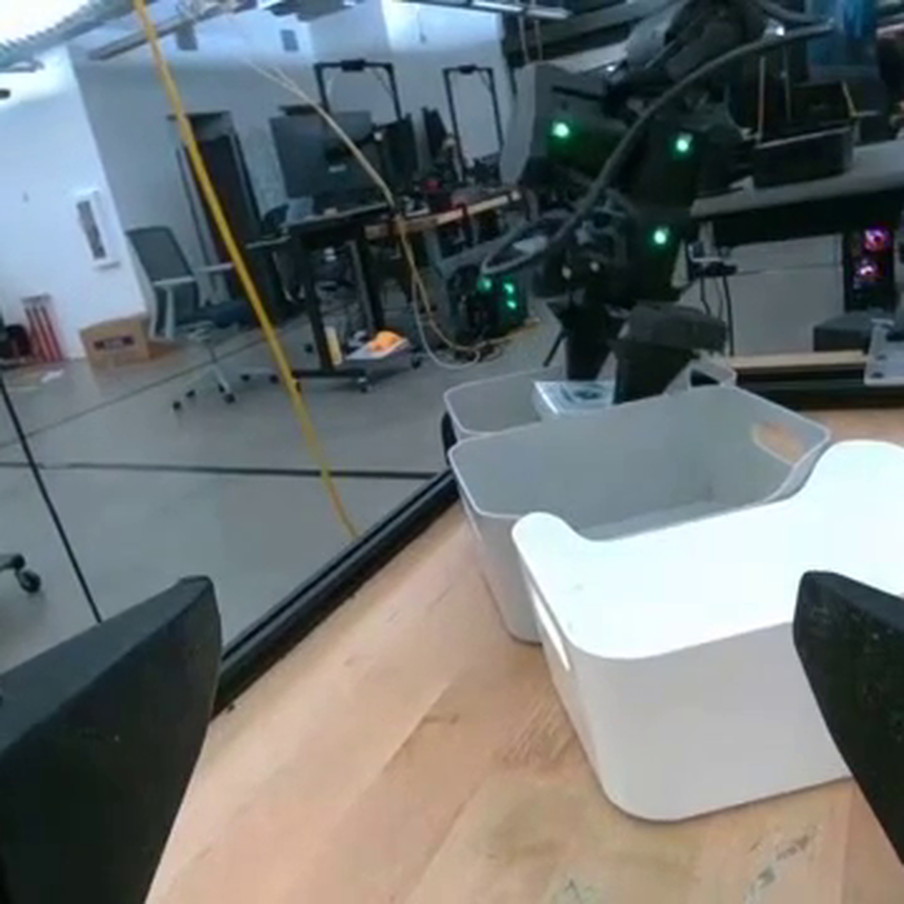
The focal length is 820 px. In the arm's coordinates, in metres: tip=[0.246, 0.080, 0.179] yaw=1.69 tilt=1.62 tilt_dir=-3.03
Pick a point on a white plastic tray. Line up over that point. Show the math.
White plastic tray: pixel (664, 603)
Where the gripper would land: below the image
Offset right in the image ≈ 0.078 m
Offset up in the image ≈ 0.256 m
Image right, in the arm's axes = (cos(yaw), sin(yaw)) = (cos(1.69), sin(1.69)) = (-0.119, 0.993)
Image up, in the arm's axes = (-sin(yaw), cos(yaw)) = (-0.993, -0.119)
Move = offset right * image right + offset up * image up = 0.078 * (-0.119, 0.993) + 0.256 * (-0.993, -0.119) = (-0.263, 0.047) m
Goal = tip + move = (0.246, 0.080) + (-0.263, 0.047) = (-0.017, 0.127) m
Length of the move = sqrt((-0.263)^2 + 0.047^2) = 0.267 m
Lined up before moving (within 0.02 m)? 0.267 >= 0.02, so no
